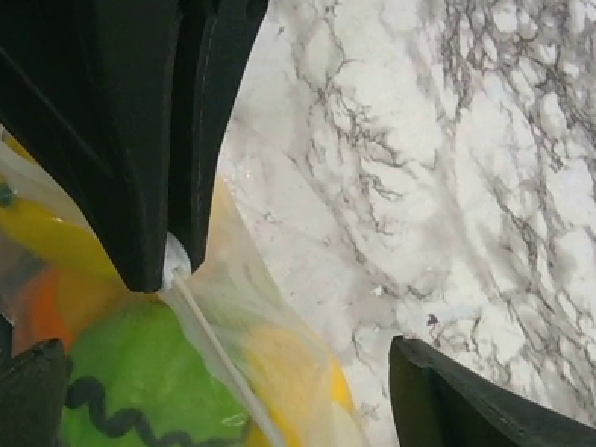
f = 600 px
1. Moving forward 2 cm, would the gripper's fingertips go farther than the bag at (213, 440)?
yes
2. What lateral direction in this image must the food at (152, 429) travel to become aligned with the gripper?
right
3. The food at (152, 429) needs to end up where the bag at (213, 440) is; how far left/right, up/down and forward/back should it go by the camera's axes?
right by 2.1 cm / down by 0.4 cm / forward by 0.1 cm
